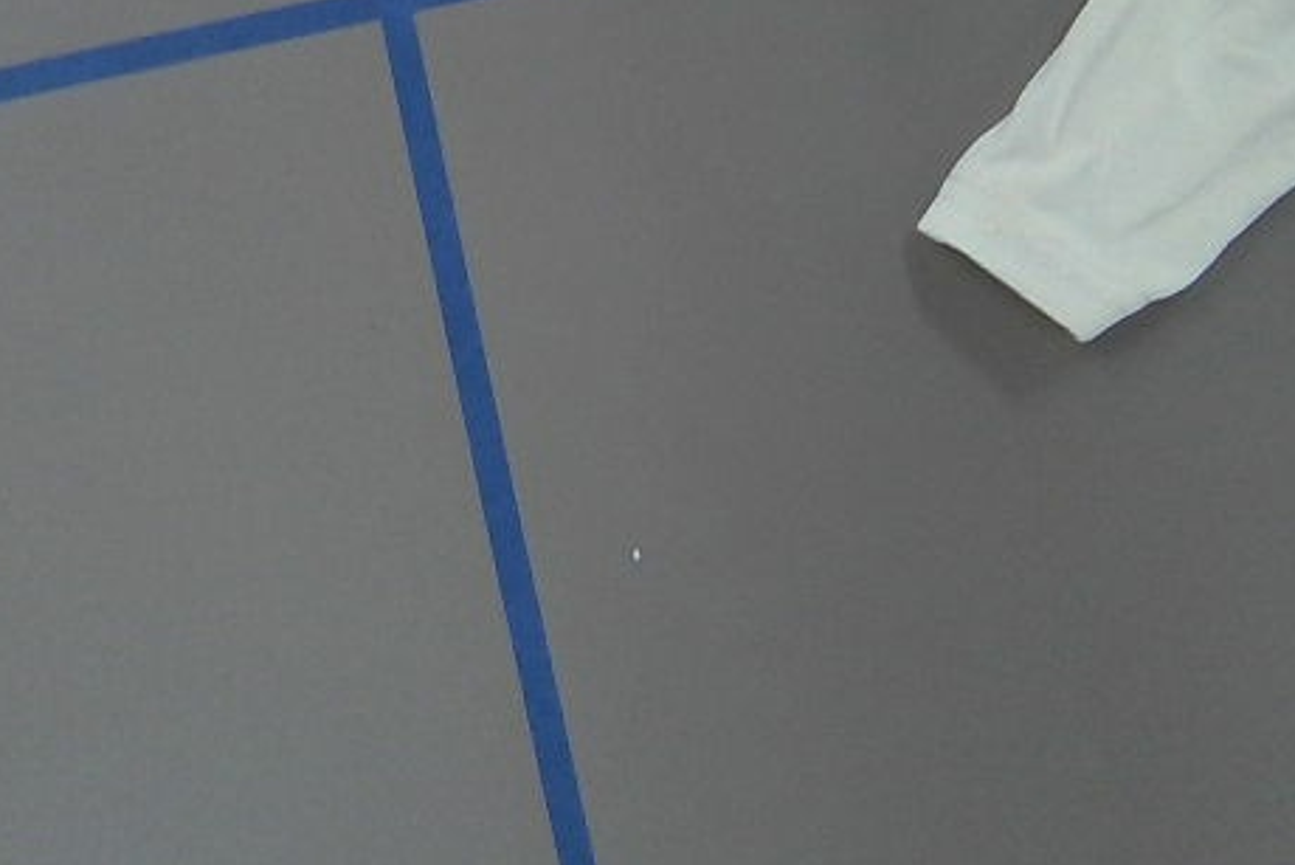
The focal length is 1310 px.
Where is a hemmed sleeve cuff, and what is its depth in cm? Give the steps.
Pixel: (967, 218)
Edges: (939, 196), (1117, 320)
Size in the image = √((1117 − 939)² + (320 − 196)²) = 217 px
Physical size ≈ 6.0 cm
Distance = focal length × physical size ÷ size in the image = 1310 × 6.0 ÷ 217 = 36.2 cm
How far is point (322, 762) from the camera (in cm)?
37.3
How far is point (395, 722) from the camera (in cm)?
37.4
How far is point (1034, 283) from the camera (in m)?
0.374
